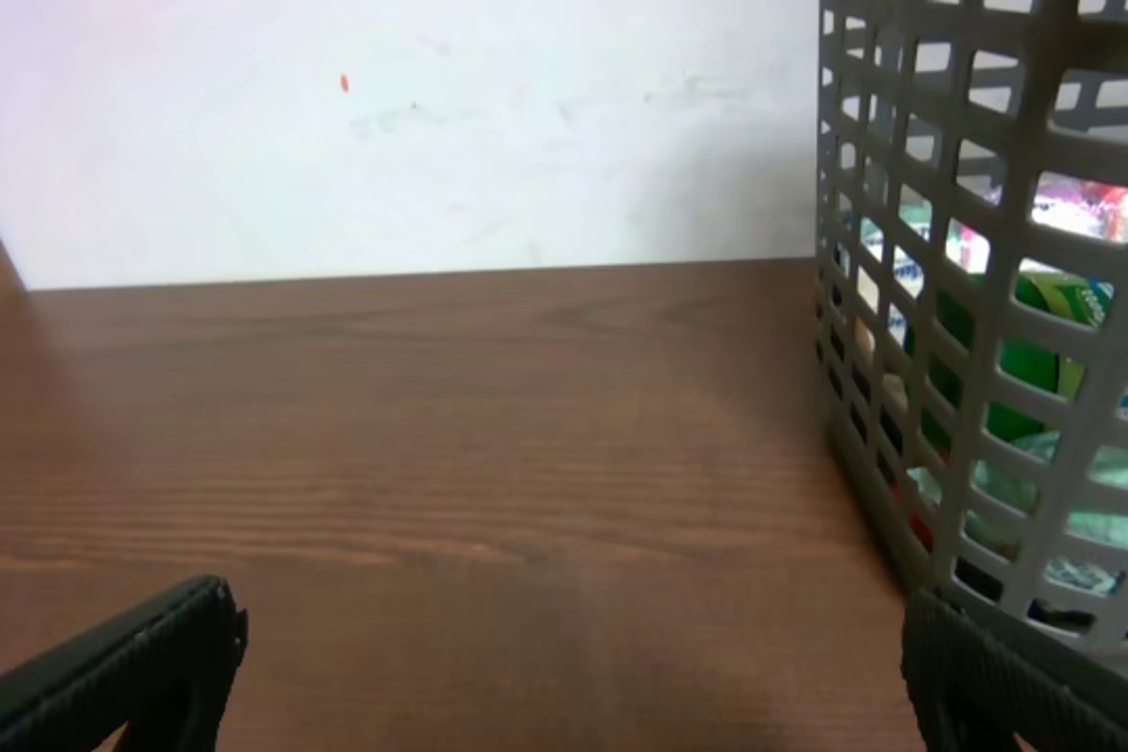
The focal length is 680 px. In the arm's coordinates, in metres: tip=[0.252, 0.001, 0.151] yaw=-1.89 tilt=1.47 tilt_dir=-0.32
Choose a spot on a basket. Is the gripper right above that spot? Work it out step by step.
Basket: at (1005, 314)
Spot straight below the gripper: below the image
Error right in the image: about 0.120 m
Error up in the image: about 0.103 m
Image right, in the arm's axes = (cos(yaw), sin(yaw)) = (cos(-1.89), sin(-1.89)) = (-0.314, -0.949)
Image up, in the arm's axes = (-sin(yaw), cos(yaw)) = (0.949, -0.314)
Move = error right * image right + error up * image up = 0.120 * (-0.314, -0.949) + 0.103 * (0.949, -0.314) = (0.060, -0.146) m
New position = tip + move = (0.252, 0.001) + (0.060, -0.146) = (0.312, -0.145) m
Distance to move = sqrt(0.060^2 + (-0.146)^2) = 0.158 m
Lined up (within 0.02 m)? 0.158 >= 0.02, so no
